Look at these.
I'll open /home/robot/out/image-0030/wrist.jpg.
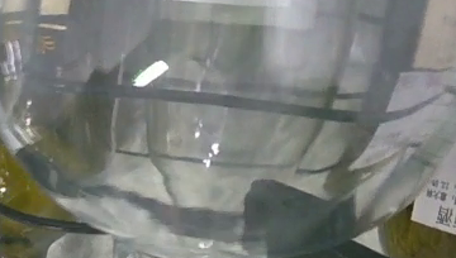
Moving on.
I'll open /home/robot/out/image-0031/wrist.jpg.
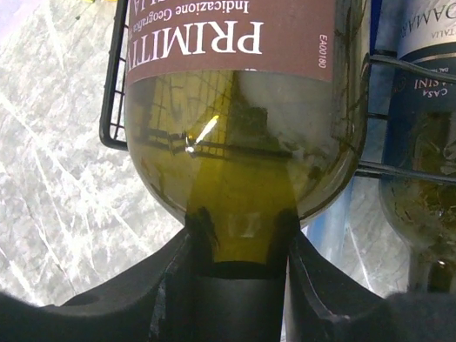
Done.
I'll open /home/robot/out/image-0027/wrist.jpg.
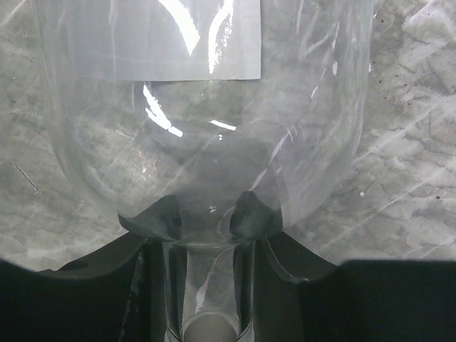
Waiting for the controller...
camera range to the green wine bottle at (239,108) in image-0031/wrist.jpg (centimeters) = 10.1
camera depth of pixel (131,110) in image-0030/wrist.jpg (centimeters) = 9.2
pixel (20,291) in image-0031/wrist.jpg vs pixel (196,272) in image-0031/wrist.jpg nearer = pixel (196,272) in image-0031/wrist.jpg
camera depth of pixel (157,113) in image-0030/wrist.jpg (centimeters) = 9.2
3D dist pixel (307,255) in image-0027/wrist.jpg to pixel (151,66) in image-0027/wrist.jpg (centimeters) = 10.6
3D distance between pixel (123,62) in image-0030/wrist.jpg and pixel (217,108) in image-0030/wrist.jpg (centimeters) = 1.8
